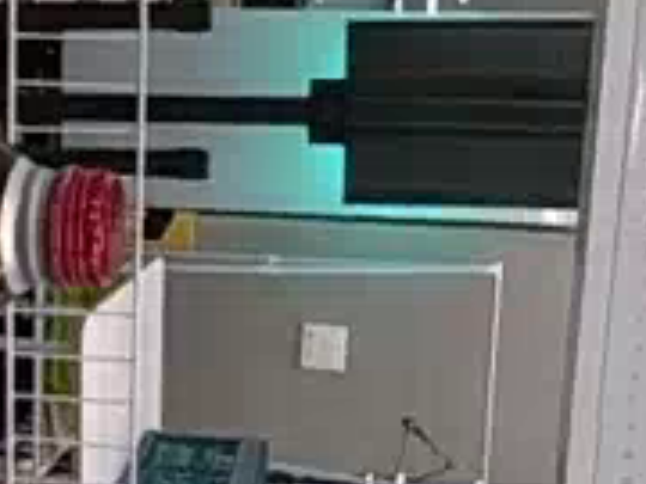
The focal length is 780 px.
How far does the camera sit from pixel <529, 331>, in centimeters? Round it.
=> 216 cm
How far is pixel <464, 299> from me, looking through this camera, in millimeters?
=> 2142 mm
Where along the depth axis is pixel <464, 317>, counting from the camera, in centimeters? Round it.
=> 215 cm
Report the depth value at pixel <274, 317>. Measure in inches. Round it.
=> 86 in
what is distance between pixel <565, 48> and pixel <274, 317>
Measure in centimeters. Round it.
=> 108 cm
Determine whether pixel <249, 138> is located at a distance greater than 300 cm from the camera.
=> no
